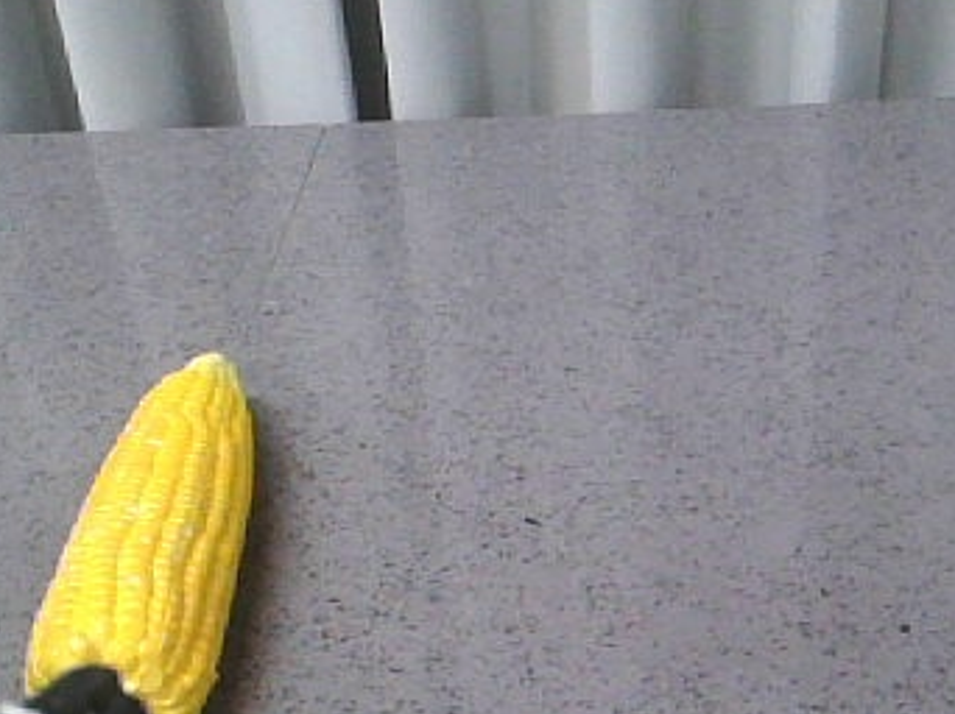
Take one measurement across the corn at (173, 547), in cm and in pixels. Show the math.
Physical size: about 4.8 cm
Endpoints: (83, 510), (235, 573)
Size in pixels = sqrt((235 - 83)^2 + (573 - 510)^2) = 165 px
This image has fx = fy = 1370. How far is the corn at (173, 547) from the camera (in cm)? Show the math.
Depth = focal length * physical size / size in pixels = 1370 * 4.8 / 165 = 39.9 cm
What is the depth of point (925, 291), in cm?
58.5
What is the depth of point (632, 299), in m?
0.59
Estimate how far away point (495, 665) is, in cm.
40.9
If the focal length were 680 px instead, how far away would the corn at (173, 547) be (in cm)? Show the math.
Depth = focal length * physical size / size in pixels = 680 * 4.8 / 165 = 19.8 cm
